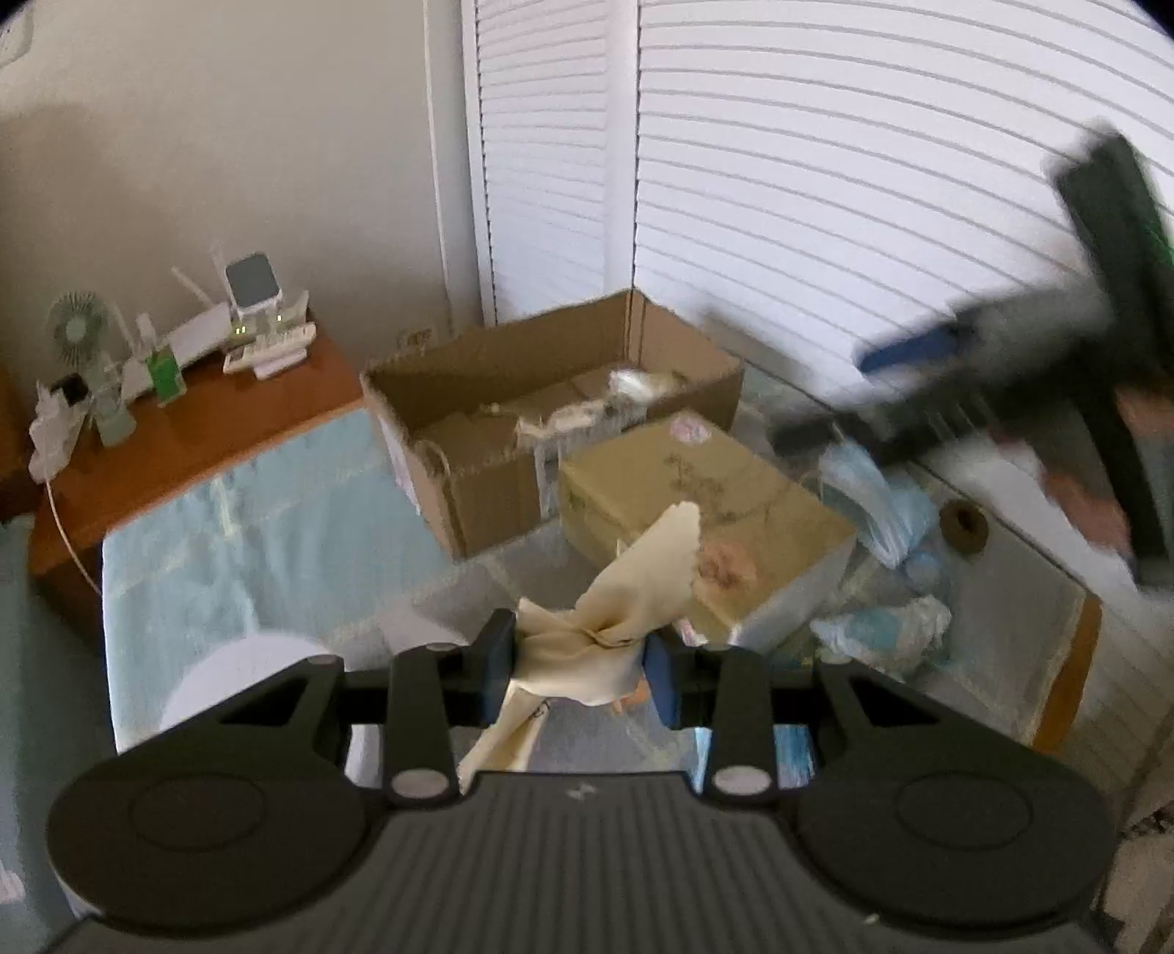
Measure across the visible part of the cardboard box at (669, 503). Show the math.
Actual size ≈ 15.0 cm
Endpoints: (589, 447), (817, 608)
Size in the image = √((817 − 589)² + (608 − 447)²) = 279 px
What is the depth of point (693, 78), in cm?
39.4
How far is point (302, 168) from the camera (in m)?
0.696
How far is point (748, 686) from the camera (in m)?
0.085
